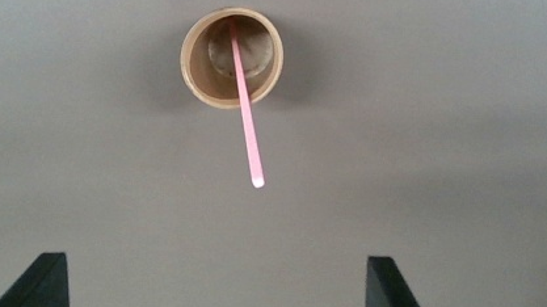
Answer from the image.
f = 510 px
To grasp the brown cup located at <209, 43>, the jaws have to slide left.
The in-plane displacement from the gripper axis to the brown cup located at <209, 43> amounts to 3.2 cm to the left and 5.7 cm up.
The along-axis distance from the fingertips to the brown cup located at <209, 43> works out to 35.6 cm.
